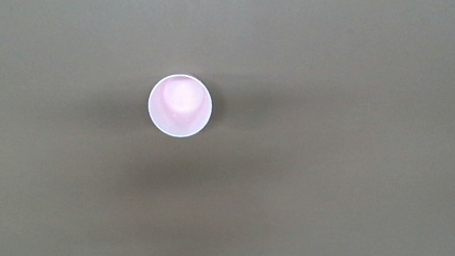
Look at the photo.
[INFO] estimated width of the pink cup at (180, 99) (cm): 8
